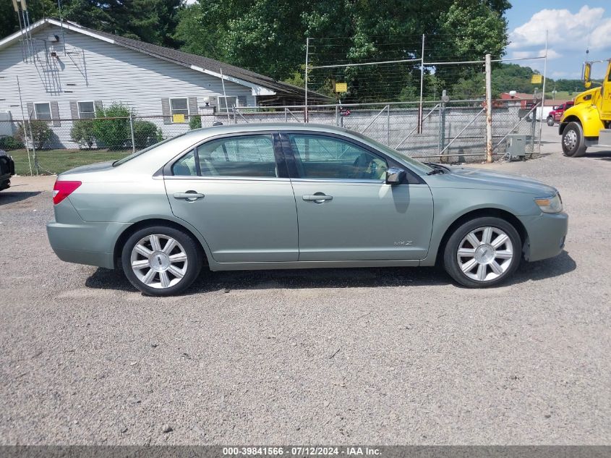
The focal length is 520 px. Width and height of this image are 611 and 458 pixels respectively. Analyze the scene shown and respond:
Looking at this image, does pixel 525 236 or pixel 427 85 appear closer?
pixel 525 236

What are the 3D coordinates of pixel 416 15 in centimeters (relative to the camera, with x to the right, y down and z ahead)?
(550, -1053, 2586)

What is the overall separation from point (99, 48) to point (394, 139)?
1627 cm

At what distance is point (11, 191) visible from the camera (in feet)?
41.2

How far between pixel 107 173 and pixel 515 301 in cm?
406

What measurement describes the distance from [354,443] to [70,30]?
26.8 metres

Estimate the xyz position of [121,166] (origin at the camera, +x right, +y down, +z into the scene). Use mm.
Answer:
(-1819, -623, 5188)

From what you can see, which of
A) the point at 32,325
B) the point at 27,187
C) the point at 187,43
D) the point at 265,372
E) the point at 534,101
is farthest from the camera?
the point at 187,43

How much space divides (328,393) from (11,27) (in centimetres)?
4314

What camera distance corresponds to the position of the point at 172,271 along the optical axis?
507 cm

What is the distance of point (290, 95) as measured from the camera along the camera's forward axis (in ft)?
95.7

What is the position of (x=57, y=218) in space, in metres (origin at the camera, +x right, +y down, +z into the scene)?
(-2.43, -0.11, 5.14)

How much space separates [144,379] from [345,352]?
1424 mm

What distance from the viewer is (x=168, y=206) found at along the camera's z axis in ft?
16.2

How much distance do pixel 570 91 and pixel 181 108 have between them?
30895 mm

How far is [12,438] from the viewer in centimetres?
294

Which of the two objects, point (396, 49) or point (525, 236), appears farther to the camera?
point (396, 49)

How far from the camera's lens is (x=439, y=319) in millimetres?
4430

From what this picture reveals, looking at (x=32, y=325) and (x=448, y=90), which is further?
(x=448, y=90)

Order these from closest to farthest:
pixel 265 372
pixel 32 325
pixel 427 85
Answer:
pixel 265 372 → pixel 32 325 → pixel 427 85

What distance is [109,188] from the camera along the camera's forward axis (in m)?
5.02

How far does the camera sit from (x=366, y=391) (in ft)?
11.0

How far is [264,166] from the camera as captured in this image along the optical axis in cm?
509
